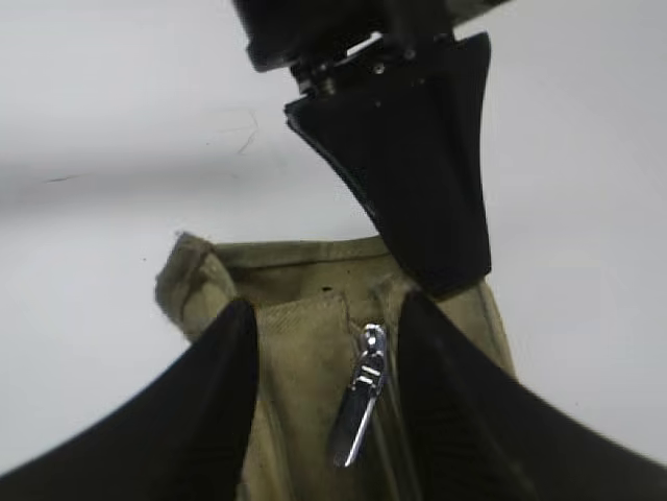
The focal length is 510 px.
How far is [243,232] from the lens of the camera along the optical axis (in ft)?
1.111

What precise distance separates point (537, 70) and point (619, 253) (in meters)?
0.161

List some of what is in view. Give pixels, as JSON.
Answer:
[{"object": "zipper", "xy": [387, 438]}]

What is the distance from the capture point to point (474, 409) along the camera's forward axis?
0.074m

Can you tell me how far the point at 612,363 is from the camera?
35.3 cm

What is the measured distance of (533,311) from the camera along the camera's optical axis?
14.07 inches

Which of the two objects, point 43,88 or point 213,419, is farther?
point 43,88

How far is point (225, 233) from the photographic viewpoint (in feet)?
1.103

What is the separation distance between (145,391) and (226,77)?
32.7cm

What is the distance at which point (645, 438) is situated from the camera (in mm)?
337

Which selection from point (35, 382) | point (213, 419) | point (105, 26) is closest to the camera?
point (213, 419)

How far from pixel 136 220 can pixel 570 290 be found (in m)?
0.302

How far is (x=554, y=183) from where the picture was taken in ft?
1.300

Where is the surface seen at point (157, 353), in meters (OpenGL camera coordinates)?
(-0.105, -0.072, -0.305)

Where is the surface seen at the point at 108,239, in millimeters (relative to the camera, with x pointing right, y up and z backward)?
(-142, -5, -323)

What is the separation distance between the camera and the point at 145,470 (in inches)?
2.38

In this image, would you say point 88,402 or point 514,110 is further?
point 514,110

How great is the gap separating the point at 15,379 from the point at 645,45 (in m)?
0.539
